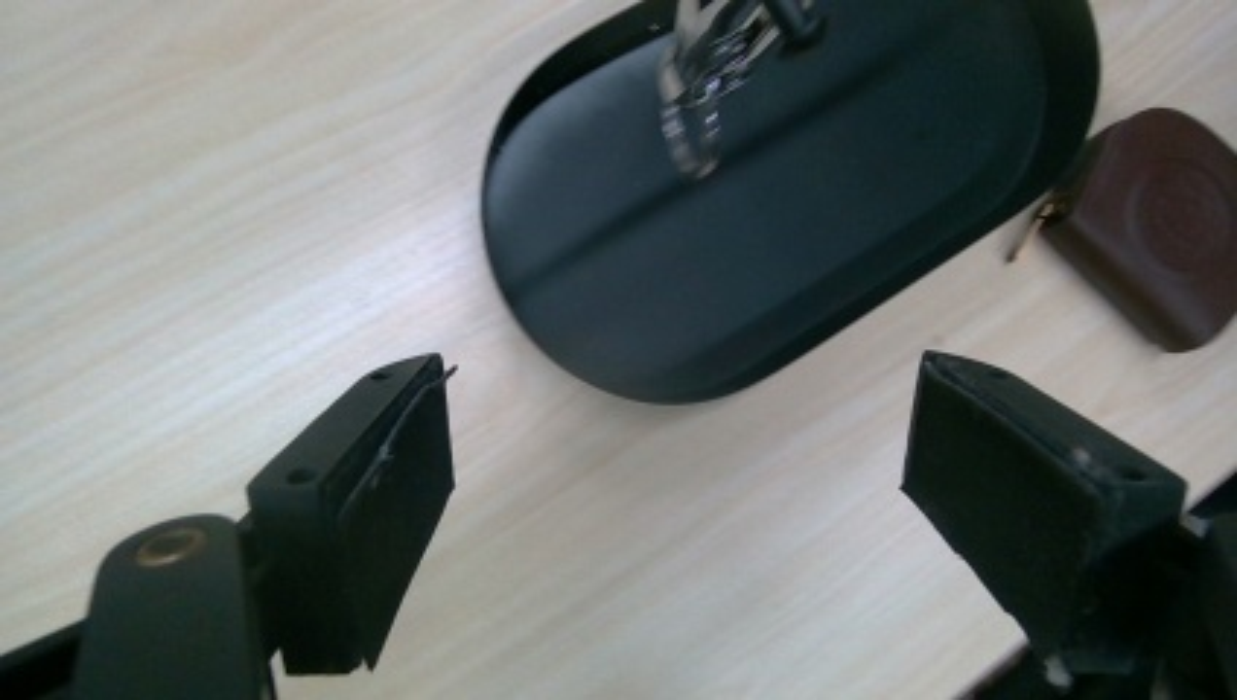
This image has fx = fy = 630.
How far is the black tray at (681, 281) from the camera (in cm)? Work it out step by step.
Actual size ~ 24.9 cm
Edges: (482, 201), (1031, 201)
Apparent size = 1031 - 482 = 549 px
Distance from the camera = focal length * actual size / apparent size = 630 * 24.9 / 549 = 28.6 cm
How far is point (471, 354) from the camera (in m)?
0.260
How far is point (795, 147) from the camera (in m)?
0.283
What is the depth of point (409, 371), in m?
0.088
